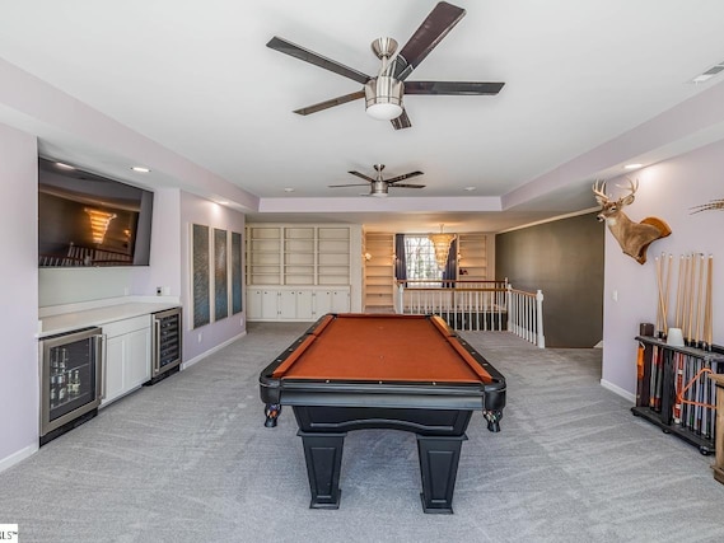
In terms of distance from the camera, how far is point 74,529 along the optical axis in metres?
2.08

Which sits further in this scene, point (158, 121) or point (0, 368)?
point (158, 121)

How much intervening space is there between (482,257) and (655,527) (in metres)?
11.4

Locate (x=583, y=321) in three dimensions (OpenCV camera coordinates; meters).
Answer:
(4.23, 0.95, 7.37)

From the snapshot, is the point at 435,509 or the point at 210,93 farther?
the point at 210,93

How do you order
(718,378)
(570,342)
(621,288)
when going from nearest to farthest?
1. (718,378)
2. (621,288)
3. (570,342)

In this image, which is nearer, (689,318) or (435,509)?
(435,509)

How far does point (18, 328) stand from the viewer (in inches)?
111

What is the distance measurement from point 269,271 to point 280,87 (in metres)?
7.23

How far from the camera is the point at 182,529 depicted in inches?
82.0

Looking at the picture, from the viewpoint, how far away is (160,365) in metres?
4.59

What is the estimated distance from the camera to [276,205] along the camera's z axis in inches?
285

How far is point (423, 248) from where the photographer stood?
13024 mm

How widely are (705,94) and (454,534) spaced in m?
3.25

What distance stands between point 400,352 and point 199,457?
5.42 ft

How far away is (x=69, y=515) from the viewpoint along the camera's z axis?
2195 mm

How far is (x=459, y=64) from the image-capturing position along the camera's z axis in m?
2.33

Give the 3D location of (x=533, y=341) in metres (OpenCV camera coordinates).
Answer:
(2.95, 1.20, 6.65)

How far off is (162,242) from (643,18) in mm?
5208

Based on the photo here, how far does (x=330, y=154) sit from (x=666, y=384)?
3.82 meters

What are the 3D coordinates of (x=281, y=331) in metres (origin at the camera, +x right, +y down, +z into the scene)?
(-1.65, 1.23, 8.04)

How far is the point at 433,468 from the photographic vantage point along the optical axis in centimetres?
218

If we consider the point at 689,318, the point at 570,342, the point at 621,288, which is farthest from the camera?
the point at 570,342
